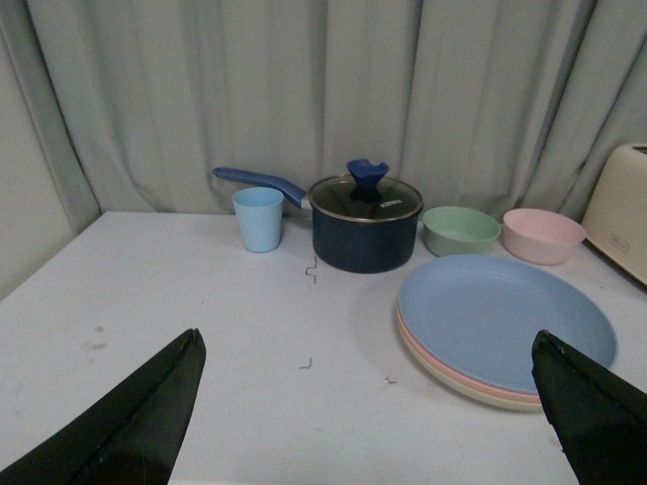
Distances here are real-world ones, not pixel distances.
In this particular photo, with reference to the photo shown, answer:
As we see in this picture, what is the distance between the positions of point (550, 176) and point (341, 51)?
39.6 cm

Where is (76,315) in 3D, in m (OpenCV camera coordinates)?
(-0.307, 0.084, 0.498)

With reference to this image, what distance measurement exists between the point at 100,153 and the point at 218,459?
0.532 metres

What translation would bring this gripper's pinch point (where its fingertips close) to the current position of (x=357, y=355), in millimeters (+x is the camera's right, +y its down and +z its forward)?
(29, 96, 340)

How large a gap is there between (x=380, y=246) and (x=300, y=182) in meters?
0.195

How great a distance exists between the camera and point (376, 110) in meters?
0.605

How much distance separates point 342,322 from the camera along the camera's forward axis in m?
0.488

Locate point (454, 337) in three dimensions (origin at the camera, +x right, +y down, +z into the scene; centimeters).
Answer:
(14.9, 10.2, 45.7)

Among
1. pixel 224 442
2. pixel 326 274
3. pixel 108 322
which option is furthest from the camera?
pixel 326 274

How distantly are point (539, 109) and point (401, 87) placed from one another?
207mm

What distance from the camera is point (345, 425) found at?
1.206 feet

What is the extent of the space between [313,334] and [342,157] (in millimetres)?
306

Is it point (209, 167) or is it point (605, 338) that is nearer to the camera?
point (605, 338)

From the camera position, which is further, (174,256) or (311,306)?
(174,256)

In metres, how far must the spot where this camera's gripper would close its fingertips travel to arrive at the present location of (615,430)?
0.055

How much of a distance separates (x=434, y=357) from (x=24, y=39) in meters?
0.662

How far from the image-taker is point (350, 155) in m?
0.646

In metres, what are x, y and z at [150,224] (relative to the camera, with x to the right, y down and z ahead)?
(-0.304, -0.041, 0.706)

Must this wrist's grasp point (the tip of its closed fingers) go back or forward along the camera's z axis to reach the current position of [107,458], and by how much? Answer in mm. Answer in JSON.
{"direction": "back", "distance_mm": 38}

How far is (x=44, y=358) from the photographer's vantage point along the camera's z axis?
43.6 centimetres

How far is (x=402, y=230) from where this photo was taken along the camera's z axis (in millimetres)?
558

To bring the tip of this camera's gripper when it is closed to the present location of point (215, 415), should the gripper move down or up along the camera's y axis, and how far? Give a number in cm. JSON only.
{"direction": "down", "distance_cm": 13.5}

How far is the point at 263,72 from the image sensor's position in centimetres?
57.1

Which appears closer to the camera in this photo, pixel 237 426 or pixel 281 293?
pixel 237 426

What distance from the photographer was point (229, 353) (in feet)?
1.449

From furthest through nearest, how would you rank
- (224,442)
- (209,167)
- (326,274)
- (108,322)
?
(209,167) → (326,274) → (108,322) → (224,442)

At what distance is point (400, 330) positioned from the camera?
0.436m
